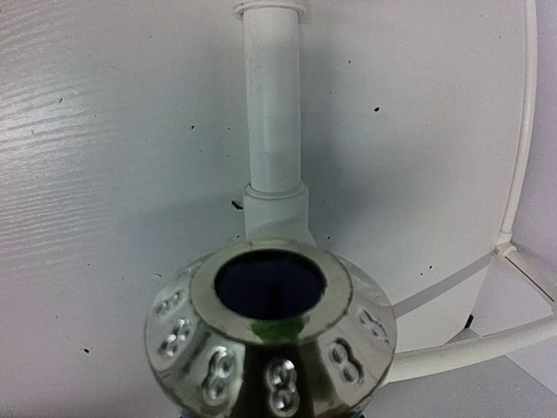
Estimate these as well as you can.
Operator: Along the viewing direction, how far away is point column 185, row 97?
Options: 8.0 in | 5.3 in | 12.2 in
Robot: 5.3 in
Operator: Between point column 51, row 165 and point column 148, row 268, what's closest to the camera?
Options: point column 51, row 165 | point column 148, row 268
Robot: point column 51, row 165
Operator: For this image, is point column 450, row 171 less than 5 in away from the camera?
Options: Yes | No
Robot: No
